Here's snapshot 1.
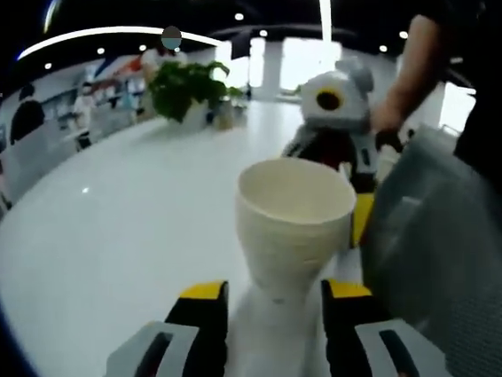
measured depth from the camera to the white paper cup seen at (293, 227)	8.0 centimetres
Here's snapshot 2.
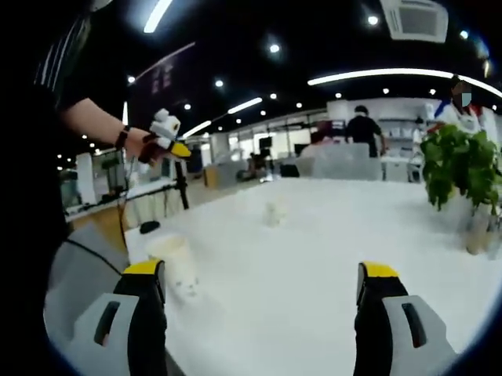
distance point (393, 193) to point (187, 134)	597.8 centimetres
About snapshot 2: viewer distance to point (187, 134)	524.8 centimetres
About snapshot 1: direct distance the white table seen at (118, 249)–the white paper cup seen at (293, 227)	23.9 centimetres
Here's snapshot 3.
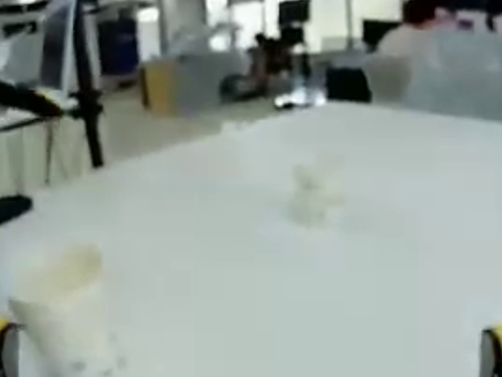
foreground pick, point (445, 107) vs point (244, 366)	point (244, 366)
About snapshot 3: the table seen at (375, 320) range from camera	32.4 centimetres
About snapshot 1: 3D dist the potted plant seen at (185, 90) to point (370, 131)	60.7 centimetres
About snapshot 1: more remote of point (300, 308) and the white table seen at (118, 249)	the white table seen at (118, 249)
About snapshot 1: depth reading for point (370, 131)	18.2 centimetres
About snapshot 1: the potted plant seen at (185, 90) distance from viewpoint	57.1 centimetres
